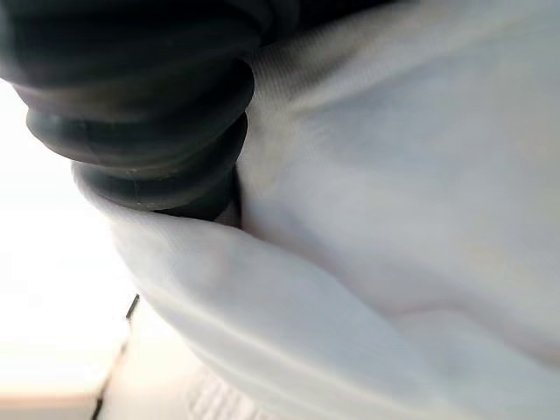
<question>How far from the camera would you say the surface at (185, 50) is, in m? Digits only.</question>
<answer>0.06</answer>
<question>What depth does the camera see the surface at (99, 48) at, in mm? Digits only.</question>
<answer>61</answer>
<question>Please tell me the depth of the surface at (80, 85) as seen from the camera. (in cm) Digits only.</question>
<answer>6</answer>
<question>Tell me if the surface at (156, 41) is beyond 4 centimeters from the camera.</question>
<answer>yes</answer>
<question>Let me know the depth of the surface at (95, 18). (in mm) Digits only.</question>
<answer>59</answer>
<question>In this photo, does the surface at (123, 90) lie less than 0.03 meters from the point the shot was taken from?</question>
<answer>no</answer>
